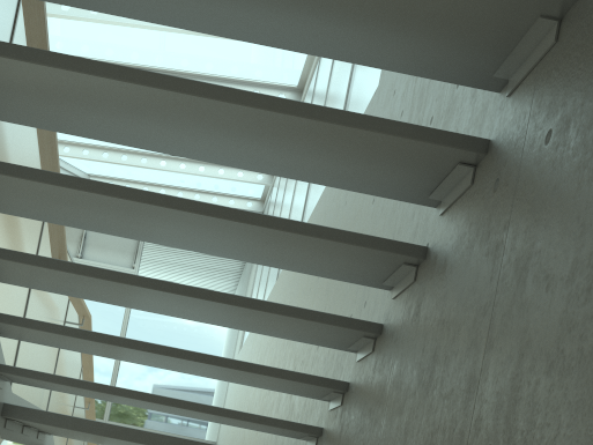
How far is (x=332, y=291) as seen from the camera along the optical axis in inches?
202

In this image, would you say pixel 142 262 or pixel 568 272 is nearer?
pixel 568 272

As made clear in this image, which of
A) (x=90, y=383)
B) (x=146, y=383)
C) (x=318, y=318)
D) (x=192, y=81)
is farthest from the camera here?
(x=146, y=383)

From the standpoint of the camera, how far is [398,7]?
2.36 m

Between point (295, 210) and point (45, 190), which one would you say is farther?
point (295, 210)

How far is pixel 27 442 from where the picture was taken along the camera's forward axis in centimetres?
560

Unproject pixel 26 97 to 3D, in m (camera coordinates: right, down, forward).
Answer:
(-0.74, -0.34, 2.79)

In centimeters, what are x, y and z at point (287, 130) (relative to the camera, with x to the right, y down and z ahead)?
(-3, -23, 270)

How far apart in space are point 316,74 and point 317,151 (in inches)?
324

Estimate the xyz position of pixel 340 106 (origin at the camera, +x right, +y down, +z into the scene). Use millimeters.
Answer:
(292, -772, 7356)

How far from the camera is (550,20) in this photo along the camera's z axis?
90.6 inches

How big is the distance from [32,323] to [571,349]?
259 cm

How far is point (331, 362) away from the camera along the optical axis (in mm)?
4569

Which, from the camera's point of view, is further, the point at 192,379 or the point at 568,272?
the point at 192,379

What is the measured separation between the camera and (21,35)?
4.03m

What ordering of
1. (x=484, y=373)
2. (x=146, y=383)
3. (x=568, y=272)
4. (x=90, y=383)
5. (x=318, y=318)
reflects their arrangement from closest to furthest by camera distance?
(x=568, y=272) → (x=484, y=373) → (x=318, y=318) → (x=90, y=383) → (x=146, y=383)

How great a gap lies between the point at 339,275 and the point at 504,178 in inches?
43.5

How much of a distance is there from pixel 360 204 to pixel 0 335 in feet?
5.88

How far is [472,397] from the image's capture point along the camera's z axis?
2.20 metres

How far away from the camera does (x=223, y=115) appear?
2675 millimetres

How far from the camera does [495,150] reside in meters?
2.57

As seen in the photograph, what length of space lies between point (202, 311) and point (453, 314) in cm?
133

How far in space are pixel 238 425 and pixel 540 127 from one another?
9.13ft
